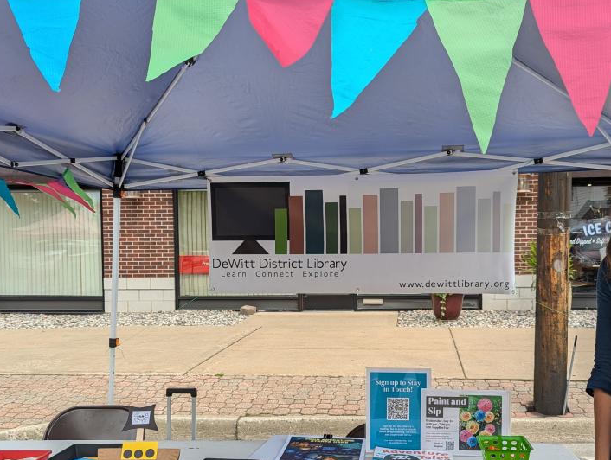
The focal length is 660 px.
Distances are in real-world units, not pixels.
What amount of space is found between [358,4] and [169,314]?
1081 cm

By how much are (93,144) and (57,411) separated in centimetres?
310

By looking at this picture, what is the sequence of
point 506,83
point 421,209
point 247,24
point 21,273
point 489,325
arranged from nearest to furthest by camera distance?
1. point 247,24
2. point 506,83
3. point 421,209
4. point 489,325
5. point 21,273

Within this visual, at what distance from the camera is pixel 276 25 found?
196 centimetres

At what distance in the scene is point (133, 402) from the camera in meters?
6.34

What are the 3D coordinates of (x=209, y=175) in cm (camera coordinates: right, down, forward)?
(-66, -37, 472)

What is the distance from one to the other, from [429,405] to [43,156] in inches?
117

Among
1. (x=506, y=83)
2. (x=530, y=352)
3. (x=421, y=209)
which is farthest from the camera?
(x=530, y=352)

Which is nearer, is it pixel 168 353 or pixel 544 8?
pixel 544 8

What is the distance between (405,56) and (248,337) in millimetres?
7400

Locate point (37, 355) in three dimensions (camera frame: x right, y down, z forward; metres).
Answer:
(-3.54, 1.69, 8.91)

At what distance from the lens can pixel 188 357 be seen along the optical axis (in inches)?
333

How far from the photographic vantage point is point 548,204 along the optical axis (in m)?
5.33

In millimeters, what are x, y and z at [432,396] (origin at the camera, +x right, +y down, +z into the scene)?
(567, 746, 2885)

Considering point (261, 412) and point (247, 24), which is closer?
point (247, 24)

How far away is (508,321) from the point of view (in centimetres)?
1070

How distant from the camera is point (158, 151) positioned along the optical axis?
174 inches

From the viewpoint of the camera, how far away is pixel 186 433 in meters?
5.81

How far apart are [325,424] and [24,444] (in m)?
2.91

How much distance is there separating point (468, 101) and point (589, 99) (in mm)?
374

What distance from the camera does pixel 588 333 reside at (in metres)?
9.67

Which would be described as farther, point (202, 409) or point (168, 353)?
point (168, 353)

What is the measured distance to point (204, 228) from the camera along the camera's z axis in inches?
496
